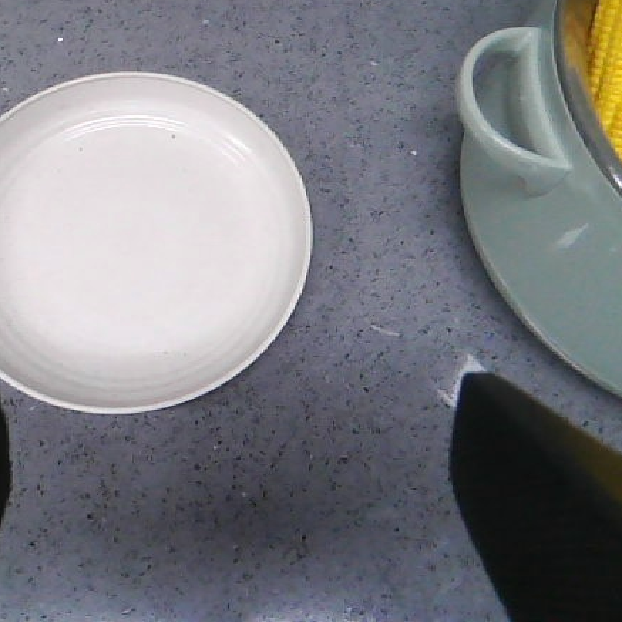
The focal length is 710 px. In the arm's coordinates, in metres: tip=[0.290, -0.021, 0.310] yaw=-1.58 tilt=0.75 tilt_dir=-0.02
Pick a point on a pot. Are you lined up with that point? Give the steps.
Pot: pixel (587, 224)
Going straight down, the gripper lands at: (214, 492)
Gap right in the image ≈ 0.147 m
Gap up in the image ≈ 0.098 m
Image right, in the arm's axes = (cos(yaw), sin(yaw)) = (cos(-1.58), sin(-1.58)) = (-0.009, -1.000)
Image up, in the arm's axes = (-sin(yaw), cos(yaw)) = (1.000, -0.009)
Move = gap right × image right + gap up × image up = 0.147 × (-0.009, -1.000) + 0.098 × (1.000, -0.009) = (0.097, -0.148) m
Target = tip + move = (0.290, -0.021) + (0.097, -0.148) = (0.387, -0.169) m
Length of the move = √(0.097² + (-0.148)²) = 0.177 m
Lined up (within 0.02 m)? 0.177 ≥ 0.02, so no
